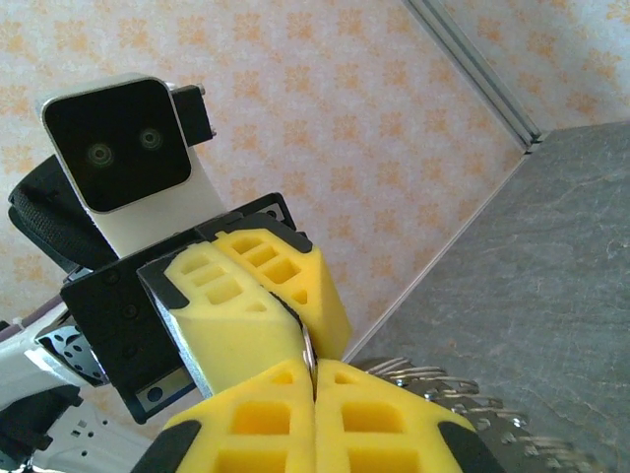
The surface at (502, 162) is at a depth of 80.9 cm.
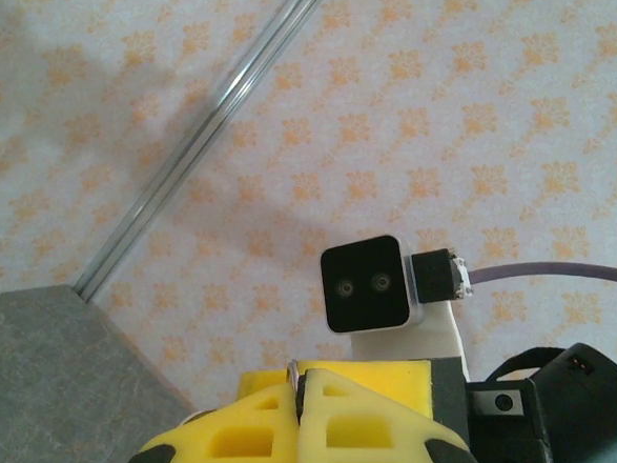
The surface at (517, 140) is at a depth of 61.8 cm.
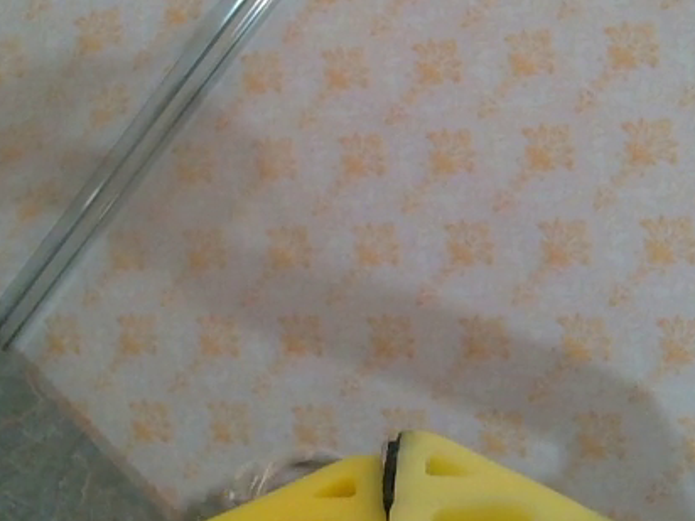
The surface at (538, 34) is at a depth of 63.3 cm.
